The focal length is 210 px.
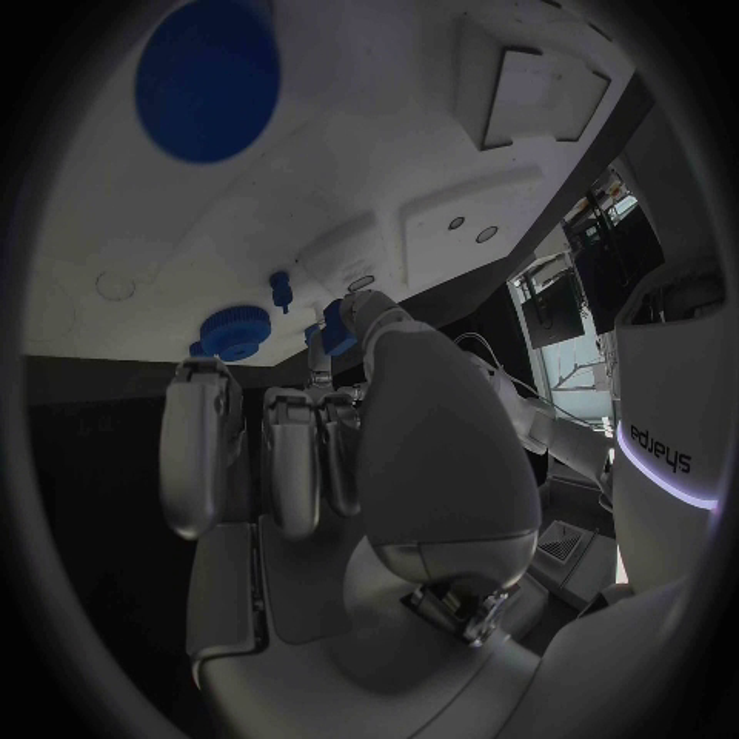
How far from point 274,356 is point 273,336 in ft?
0.240

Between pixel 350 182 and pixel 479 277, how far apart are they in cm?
30.4

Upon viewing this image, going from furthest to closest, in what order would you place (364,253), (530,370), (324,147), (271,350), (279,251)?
1. (530,370)
2. (271,350)
3. (364,253)
4. (279,251)
5. (324,147)

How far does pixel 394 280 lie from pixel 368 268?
0.179 feet

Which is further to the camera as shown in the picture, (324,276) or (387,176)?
(324,276)

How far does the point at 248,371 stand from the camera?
31.0 centimetres

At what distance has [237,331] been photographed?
0.458 ft

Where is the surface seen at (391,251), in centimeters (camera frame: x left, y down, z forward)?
(-2.1, -7.5, 15.5)

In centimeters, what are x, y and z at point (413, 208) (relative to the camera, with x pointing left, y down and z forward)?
(-3.0, -7.9, 11.1)

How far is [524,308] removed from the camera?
4.352ft

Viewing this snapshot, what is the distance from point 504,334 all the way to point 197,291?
159.8 centimetres

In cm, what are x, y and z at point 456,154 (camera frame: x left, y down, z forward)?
(-4.9, -9.2, 8.1)

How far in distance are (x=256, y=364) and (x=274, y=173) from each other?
0.248 meters

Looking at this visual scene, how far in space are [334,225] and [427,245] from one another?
79mm

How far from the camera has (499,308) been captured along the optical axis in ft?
4.171

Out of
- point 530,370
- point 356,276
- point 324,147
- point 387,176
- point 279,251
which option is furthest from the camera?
point 530,370

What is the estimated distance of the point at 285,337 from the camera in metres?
0.236

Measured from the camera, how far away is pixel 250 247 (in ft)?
0.309

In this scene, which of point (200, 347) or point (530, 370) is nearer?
point (200, 347)

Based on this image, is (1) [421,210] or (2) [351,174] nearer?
(2) [351,174]

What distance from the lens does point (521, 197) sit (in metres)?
0.111

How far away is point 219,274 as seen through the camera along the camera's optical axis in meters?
0.099

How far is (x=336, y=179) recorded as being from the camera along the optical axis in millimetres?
80
